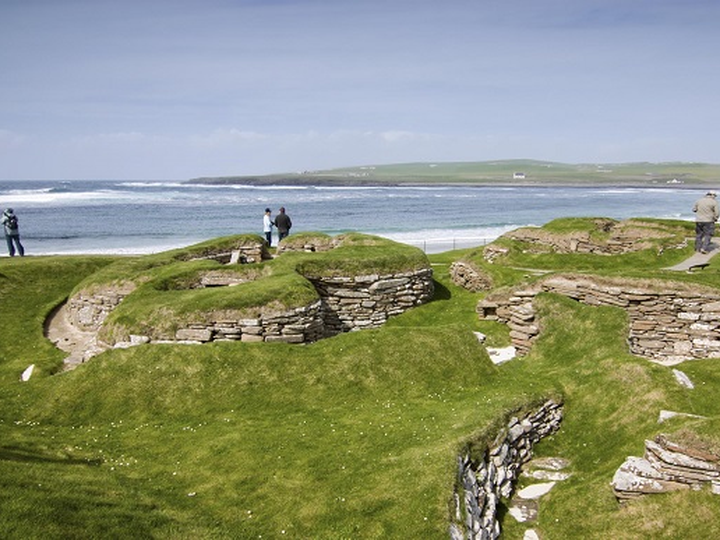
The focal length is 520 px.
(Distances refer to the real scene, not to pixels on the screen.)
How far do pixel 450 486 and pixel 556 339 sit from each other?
29.6 feet

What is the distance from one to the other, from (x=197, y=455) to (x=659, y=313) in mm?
15023

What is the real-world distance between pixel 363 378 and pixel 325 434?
2.93m

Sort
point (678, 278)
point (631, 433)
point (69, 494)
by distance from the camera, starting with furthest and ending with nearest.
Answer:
point (678, 278)
point (631, 433)
point (69, 494)

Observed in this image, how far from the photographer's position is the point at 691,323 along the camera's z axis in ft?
54.9

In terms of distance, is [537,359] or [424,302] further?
[424,302]

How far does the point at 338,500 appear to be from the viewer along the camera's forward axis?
9.66 metres

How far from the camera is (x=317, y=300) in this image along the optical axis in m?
18.7

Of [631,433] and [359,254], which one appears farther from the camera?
[359,254]

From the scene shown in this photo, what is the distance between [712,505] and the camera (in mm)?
9209

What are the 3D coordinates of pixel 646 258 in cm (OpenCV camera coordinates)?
(1419, -55, 2514)

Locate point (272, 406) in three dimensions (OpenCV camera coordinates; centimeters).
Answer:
(-228, 361, 1389)

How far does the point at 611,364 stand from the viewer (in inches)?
553

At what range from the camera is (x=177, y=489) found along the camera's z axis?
10.4 metres

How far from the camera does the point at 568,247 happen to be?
1231 inches

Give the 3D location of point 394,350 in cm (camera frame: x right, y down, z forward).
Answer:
(106, 246, 1582)

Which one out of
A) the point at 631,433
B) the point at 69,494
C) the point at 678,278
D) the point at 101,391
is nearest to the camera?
the point at 69,494

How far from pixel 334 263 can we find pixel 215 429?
10.6 metres

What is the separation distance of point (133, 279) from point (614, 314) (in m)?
18.9

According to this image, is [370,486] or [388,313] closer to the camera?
[370,486]

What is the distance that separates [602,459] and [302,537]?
707cm

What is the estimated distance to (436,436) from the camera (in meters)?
11.4

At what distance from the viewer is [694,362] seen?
15756 mm
